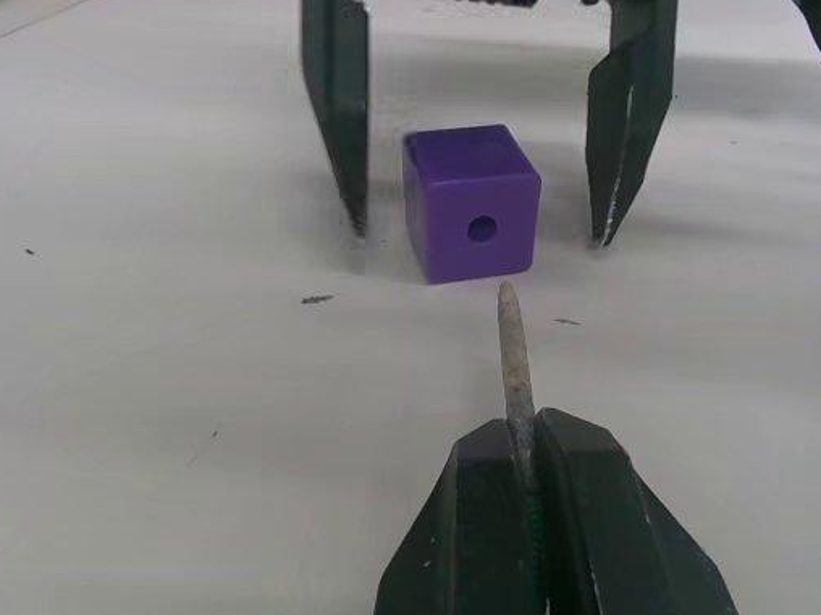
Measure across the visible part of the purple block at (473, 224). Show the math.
Real size: about 4.0 cm
Edges: (466, 128), (478, 278)
Size in pixels = sqrt((478 - 466)^2 + (278 - 128)^2) = 150 px
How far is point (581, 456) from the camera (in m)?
0.077
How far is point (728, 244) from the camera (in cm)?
18.2
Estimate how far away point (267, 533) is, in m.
0.111
